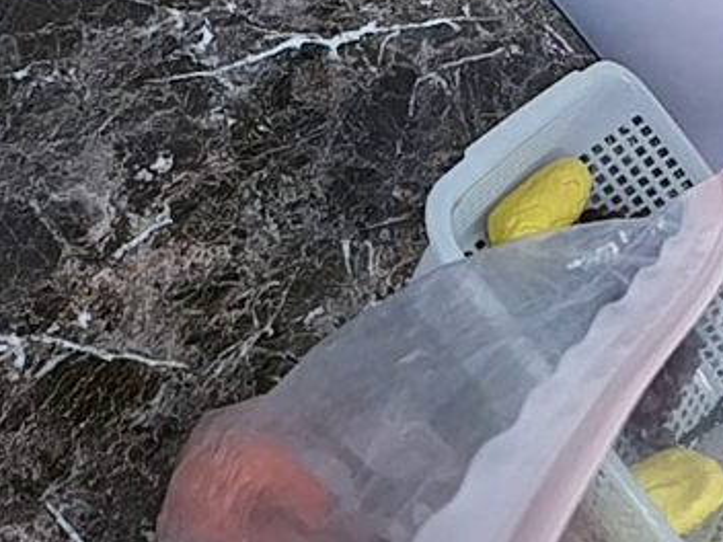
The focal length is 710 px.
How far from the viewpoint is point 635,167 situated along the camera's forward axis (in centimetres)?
51.7

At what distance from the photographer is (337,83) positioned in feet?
1.641

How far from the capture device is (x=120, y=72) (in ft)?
1.399

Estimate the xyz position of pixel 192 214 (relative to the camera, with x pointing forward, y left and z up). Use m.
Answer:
(0.414, 0.101, 0.035)

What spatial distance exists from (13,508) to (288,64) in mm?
338

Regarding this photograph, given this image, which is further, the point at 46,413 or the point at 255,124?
the point at 255,124

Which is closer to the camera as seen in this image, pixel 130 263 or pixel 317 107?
pixel 130 263

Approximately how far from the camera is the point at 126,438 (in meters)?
0.350

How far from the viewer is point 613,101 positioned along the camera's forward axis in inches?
19.66

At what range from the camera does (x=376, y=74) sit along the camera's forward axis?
1.708 feet

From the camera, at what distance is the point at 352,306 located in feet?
1.445

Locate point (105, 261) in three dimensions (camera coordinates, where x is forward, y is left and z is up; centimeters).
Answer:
(38.0, 14.4, 0.7)

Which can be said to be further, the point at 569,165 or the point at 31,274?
the point at 569,165

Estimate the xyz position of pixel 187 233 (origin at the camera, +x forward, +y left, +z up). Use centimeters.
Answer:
(40.8, 10.2, 2.3)

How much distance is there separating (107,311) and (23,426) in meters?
0.078

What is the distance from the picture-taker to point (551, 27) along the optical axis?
64.9cm

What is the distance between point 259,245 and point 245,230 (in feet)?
0.041

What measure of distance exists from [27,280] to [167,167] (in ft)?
0.361

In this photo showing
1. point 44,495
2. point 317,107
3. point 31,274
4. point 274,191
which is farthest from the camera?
point 317,107

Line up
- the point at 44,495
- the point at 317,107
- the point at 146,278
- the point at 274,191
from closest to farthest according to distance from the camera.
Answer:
the point at 44,495 < the point at 146,278 < the point at 274,191 < the point at 317,107

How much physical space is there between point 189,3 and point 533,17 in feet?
1.100

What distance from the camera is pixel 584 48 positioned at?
0.662 metres

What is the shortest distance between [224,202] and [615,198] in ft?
0.995
